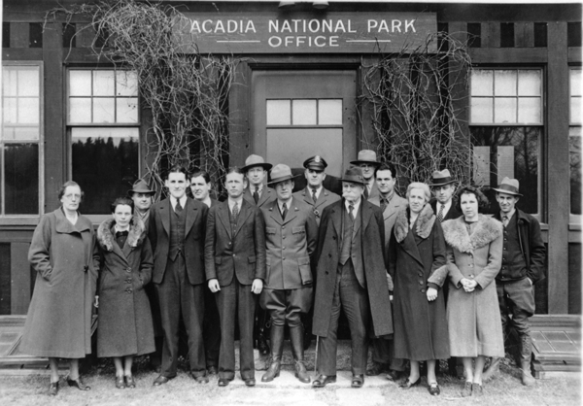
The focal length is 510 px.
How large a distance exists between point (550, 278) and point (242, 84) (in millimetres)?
4500

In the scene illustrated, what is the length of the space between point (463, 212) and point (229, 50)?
341 centimetres

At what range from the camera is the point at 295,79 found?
6508 mm

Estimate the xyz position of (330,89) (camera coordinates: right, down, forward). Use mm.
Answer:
(501, -1440, 6520)

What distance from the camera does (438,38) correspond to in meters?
6.40

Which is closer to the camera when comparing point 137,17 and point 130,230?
point 130,230

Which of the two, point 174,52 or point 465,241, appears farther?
point 174,52

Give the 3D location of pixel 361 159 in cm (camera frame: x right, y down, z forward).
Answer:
(77, -48, 563)

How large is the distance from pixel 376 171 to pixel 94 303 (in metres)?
3.25

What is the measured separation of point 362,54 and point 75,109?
3681 millimetres

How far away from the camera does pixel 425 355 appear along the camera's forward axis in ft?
15.2

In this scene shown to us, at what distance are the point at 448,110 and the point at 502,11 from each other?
1.42m

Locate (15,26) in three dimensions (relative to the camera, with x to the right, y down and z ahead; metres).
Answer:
(-3.41, -2.18, 6.33)

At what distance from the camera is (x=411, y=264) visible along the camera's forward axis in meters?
4.73

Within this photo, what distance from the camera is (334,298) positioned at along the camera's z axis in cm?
485

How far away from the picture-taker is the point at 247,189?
5641 millimetres

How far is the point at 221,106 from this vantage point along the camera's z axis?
636 cm

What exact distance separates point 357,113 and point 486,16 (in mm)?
1994

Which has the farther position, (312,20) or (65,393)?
(312,20)

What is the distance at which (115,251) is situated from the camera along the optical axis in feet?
15.8

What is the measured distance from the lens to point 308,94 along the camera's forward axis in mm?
6520
